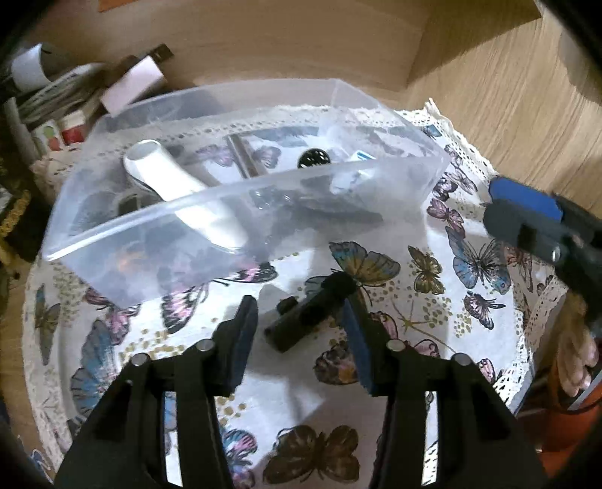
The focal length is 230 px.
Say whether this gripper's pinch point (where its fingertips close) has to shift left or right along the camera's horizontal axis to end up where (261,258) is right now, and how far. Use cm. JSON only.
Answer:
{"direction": "left", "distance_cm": 2.5}

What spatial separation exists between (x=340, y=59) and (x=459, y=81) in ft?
0.68

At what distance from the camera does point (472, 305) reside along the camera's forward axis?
6.07 inches

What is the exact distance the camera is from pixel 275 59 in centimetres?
25.3

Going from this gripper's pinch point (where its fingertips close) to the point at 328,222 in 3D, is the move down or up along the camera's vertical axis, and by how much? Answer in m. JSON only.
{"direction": "up", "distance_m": 0.048}

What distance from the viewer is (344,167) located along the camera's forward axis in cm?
10.6

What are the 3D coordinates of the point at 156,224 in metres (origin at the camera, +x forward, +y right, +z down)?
(0.079, -0.057, -0.007)

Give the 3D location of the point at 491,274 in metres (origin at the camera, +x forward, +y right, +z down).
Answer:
(0.174, 0.192, 0.031)

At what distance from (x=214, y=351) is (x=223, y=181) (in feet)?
0.50

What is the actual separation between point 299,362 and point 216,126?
9.74 inches

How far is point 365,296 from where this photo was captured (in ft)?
0.48

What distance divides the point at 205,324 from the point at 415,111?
441 mm

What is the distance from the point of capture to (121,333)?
0.10m

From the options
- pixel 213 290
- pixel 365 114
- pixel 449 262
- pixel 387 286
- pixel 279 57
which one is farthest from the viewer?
pixel 279 57

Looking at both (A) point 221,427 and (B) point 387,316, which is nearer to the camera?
(A) point 221,427

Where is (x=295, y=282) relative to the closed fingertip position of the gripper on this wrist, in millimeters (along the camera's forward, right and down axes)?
(17, -3, -10)

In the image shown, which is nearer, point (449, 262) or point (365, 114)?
point (449, 262)

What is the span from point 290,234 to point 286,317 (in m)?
0.05

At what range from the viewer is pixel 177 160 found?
202 millimetres

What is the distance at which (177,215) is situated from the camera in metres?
0.08

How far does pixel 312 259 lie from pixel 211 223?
0.08m

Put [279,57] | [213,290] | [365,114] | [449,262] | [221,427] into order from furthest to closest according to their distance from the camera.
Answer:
1. [279,57]
2. [365,114]
3. [449,262]
4. [213,290]
5. [221,427]

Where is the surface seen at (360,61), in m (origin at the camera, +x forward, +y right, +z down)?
(0.293, 0.100, -0.307)

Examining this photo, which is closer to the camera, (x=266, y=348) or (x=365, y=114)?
(x=266, y=348)

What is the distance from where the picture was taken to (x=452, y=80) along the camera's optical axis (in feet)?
0.84

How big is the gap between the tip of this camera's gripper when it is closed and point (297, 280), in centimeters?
2.1

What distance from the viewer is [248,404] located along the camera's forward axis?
3.93 inches
